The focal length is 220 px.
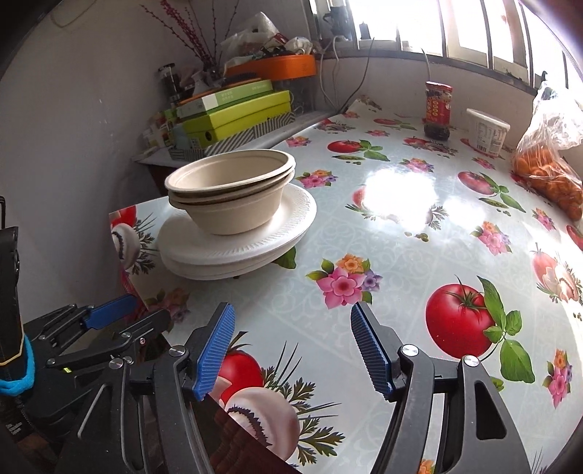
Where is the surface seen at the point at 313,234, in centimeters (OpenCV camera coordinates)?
(2.2, -1.3, 22.7)

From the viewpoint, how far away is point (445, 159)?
31.3 cm

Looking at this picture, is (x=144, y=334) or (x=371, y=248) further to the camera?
(x=371, y=248)

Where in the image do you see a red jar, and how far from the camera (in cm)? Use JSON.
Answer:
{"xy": [436, 112], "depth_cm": 34.8}

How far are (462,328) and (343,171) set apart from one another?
261 millimetres

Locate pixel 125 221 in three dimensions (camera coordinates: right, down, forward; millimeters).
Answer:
(-203, -32, 219)

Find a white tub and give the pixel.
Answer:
(486, 132)

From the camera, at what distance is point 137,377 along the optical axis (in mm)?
61

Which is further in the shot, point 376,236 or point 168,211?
point 168,211

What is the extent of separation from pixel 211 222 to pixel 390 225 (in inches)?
6.96

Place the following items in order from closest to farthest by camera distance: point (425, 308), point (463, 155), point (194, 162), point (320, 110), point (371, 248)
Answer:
1. point (425, 308)
2. point (371, 248)
3. point (194, 162)
4. point (463, 155)
5. point (320, 110)

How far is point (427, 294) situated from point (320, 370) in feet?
0.338

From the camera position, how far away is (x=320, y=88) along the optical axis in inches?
24.68

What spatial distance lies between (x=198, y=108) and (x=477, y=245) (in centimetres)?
59.0

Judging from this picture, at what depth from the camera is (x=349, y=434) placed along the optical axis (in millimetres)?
96

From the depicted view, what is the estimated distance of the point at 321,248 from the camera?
21.1 centimetres

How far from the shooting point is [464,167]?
0.945 ft

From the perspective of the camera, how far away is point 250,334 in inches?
6.29

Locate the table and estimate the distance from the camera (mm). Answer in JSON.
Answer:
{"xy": [401, 226], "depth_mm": 214}

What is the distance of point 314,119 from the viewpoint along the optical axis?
607mm
